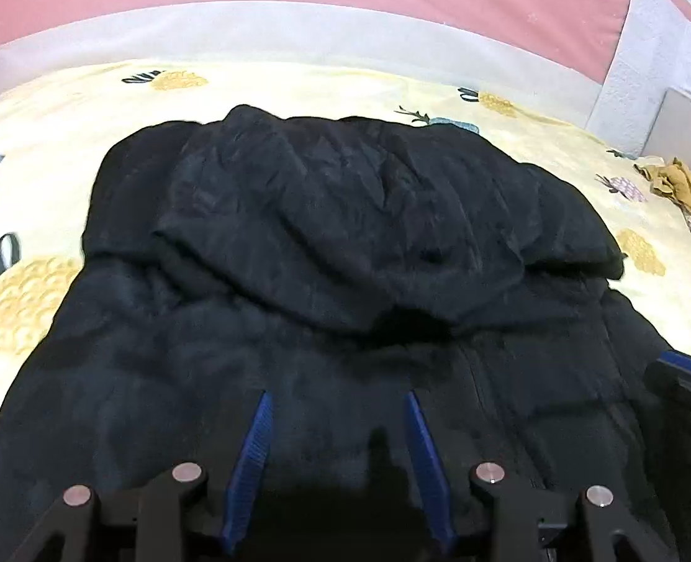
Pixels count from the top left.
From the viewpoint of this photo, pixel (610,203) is 61.0cm away.
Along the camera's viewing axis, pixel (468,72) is 81.1cm out.
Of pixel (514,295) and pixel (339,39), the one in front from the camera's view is pixel (514,295).
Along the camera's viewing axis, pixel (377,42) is 73.8cm out.
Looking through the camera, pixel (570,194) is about 35.9cm away.
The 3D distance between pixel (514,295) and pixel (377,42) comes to 73.0cm.
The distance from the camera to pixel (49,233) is 26.4cm.
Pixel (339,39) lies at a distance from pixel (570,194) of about 62.0cm.
